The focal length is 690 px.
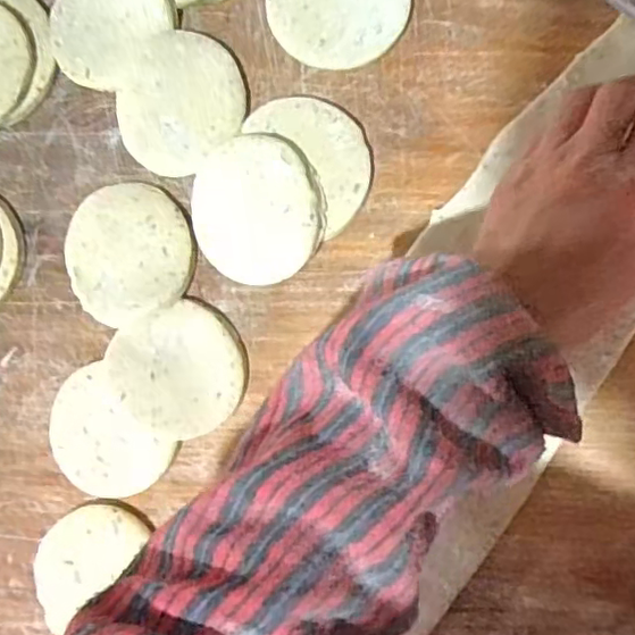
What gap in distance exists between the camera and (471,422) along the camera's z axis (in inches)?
10.30

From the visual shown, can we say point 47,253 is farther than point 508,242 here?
Yes

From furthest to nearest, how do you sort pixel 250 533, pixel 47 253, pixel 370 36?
1. pixel 47 253
2. pixel 370 36
3. pixel 250 533

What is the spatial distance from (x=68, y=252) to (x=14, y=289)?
1.67 inches

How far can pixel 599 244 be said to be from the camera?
28.0 centimetres

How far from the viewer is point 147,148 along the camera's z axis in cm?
38.6

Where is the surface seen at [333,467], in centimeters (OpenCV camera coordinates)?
(0.6, 5.4, 25.3)

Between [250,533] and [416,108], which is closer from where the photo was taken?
[250,533]

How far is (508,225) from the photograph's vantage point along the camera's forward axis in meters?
0.297

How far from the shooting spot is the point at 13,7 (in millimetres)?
390

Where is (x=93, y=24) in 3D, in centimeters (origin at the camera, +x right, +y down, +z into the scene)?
(-12.7, -16.6, 38.1)

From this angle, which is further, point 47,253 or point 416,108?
point 47,253

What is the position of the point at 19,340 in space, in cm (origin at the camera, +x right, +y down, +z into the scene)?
(-17.9, 1.3, 41.3)

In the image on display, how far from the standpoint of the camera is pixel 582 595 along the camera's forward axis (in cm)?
36.7

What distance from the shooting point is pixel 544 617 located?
0.370 meters

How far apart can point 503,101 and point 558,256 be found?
12.2cm

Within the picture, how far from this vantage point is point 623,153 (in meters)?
0.278

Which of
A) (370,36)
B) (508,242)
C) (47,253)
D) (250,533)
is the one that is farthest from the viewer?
(47,253)

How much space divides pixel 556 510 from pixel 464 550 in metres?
0.053

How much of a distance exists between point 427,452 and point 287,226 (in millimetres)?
166

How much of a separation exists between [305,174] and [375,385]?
0.478ft

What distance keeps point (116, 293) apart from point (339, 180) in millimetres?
140

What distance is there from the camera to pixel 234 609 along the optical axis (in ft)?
0.760
